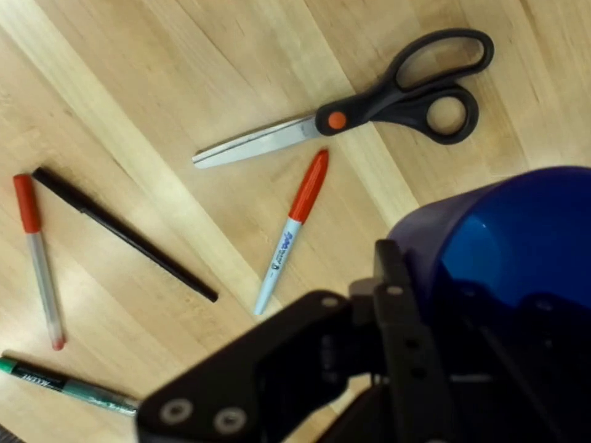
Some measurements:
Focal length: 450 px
Going straight from the black pen located at (122, 231) to the point at (469, 89) covers 9.9 inches.
The camera is separated from the red-capped marker located at (288, 233) by 12.4 inches.
As the crow flies, the point at (210, 255) to the red-capped marker located at (288, 233) is 2.5 inches.
The 3D distance between the point at (357, 216) and the point at (555, 292) comes to 5.9 inches.
In camera coordinates, the point at (89, 362) has a depth of 15.2 inches.
In this photo, of the point at (560, 85) and the black pen located at (122, 231), the more distant one is the black pen located at (122, 231).
Checking the point at (555, 292) against the point at (357, 216), the one with less depth is the point at (555, 292).
